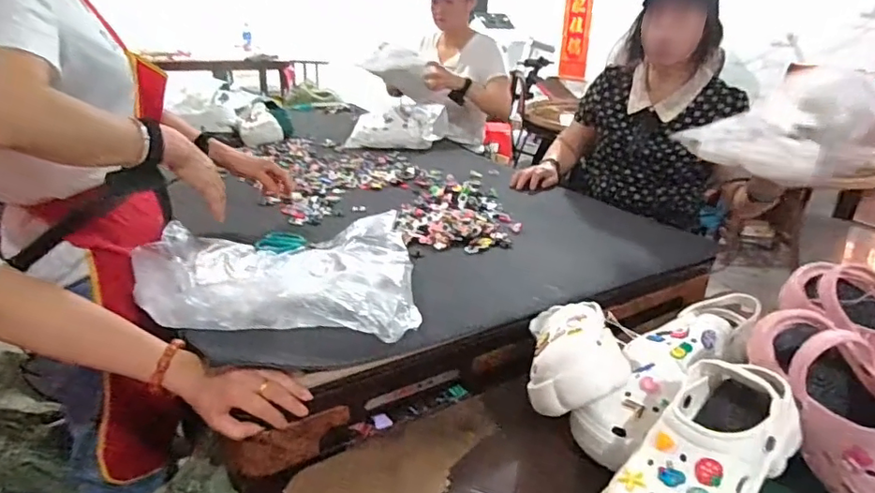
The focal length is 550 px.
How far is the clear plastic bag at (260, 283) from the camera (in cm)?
85.7
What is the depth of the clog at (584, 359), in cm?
71.6
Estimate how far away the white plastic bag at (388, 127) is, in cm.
182.8
